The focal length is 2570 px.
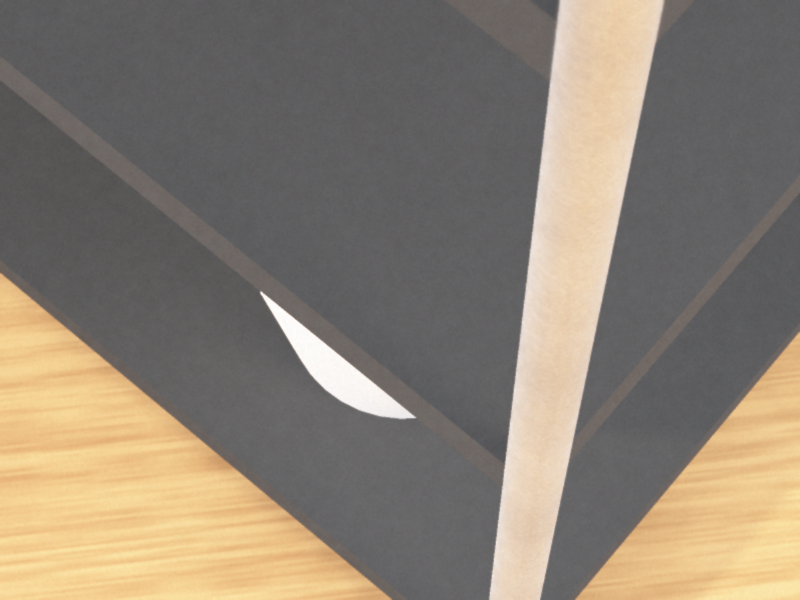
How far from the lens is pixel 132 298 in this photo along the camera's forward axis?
0.64 m

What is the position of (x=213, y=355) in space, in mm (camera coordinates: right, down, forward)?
(-46, 14, 636)

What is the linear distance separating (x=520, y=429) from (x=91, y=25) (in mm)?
127

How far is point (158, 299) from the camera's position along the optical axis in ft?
2.10

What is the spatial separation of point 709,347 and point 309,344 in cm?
11.5

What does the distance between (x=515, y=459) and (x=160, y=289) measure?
24.5cm

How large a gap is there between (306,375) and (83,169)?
0.08 meters

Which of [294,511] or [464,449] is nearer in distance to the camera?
[464,449]

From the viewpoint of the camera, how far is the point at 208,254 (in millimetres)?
644

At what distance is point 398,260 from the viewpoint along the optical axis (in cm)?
45.3

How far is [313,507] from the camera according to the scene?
2.044 ft

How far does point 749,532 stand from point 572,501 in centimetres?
4.7

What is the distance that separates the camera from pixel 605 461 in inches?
24.65

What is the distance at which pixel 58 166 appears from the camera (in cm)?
65.2

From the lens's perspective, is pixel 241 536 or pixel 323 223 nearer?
pixel 323 223

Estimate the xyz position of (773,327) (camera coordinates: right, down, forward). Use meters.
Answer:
(0.093, 0.007, 0.637)

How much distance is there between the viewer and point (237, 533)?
637 mm

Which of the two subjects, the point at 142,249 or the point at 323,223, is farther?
the point at 142,249

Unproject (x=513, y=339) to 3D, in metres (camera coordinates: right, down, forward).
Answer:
(0.020, 0.007, 0.448)

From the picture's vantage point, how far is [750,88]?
1.518ft

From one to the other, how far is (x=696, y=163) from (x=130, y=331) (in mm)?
218
